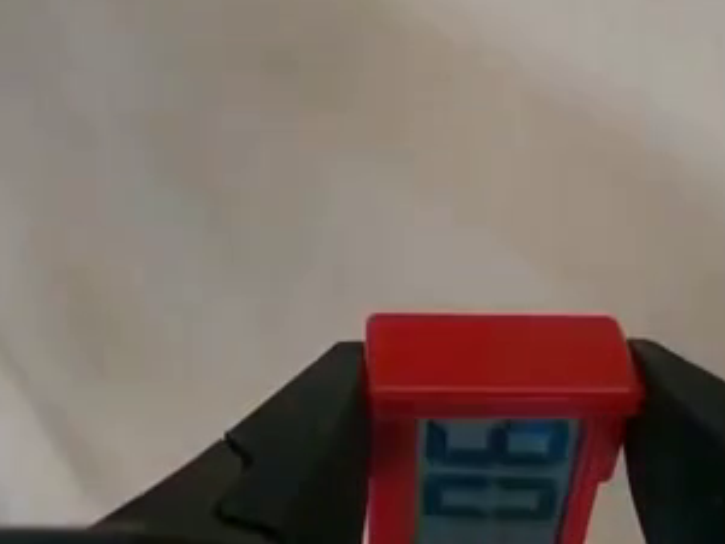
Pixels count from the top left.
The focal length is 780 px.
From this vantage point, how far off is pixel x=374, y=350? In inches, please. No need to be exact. 4 inches
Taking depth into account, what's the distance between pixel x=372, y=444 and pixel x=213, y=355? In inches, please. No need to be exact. 7 inches
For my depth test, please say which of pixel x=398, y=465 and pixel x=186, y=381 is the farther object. pixel x=186, y=381
